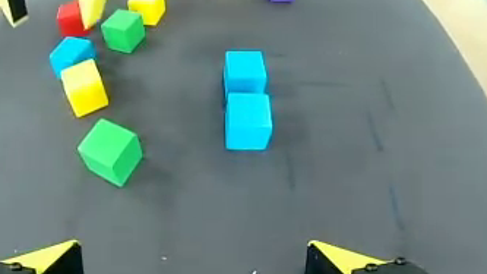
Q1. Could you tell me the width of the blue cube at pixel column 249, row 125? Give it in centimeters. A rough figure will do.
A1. 3

